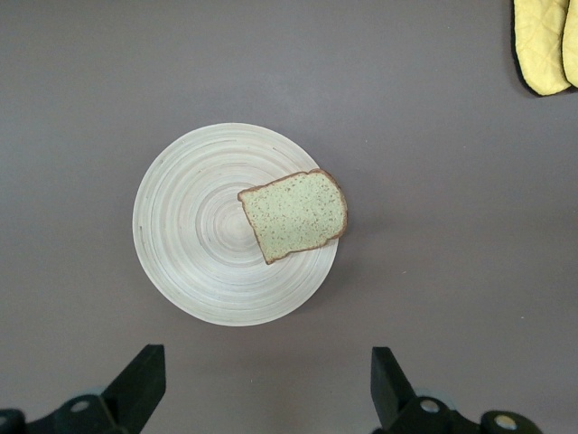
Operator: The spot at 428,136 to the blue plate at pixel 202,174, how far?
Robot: No blue plate in view.
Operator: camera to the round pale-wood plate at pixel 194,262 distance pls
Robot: 21 in.
